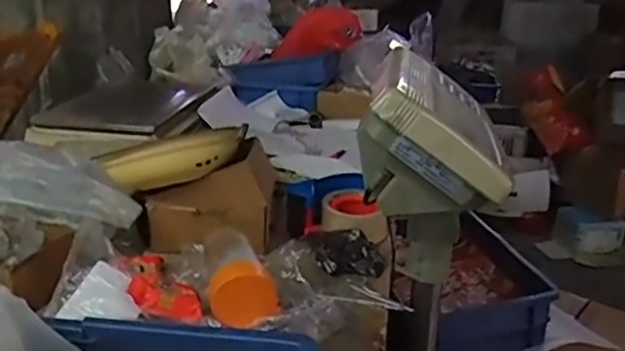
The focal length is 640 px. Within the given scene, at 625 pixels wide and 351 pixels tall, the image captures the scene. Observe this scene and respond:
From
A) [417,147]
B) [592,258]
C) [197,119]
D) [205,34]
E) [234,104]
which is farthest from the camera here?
[592,258]

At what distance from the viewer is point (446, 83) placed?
2.792ft

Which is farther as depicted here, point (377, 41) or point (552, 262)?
point (552, 262)

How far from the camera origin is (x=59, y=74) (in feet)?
5.504

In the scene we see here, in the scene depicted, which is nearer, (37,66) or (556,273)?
(37,66)

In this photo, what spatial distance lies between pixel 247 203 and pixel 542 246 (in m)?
2.003

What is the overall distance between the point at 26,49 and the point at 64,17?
0.903 ft

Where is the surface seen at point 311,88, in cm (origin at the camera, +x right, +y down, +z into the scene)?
(-0.3, -23.6, 172.8)

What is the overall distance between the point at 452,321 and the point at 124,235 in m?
0.632

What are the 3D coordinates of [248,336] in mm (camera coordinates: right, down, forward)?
(-53, 135, 533)

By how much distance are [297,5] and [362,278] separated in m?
2.221

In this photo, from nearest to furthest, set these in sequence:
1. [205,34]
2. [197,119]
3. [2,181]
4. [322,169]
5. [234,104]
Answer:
[2,181] < [322,169] < [197,119] < [234,104] < [205,34]

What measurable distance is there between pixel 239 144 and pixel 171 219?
142mm

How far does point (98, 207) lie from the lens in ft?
2.721

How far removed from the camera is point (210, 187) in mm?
854

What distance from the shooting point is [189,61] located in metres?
1.728

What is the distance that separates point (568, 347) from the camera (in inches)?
51.13

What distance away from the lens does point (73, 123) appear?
48.55 inches

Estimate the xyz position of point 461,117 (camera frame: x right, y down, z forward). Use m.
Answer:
(0.185, -0.072, 0.790)

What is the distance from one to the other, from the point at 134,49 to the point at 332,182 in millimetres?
1096

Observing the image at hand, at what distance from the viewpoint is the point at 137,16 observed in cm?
182.2

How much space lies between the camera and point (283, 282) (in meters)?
0.754

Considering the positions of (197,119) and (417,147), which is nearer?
(417,147)
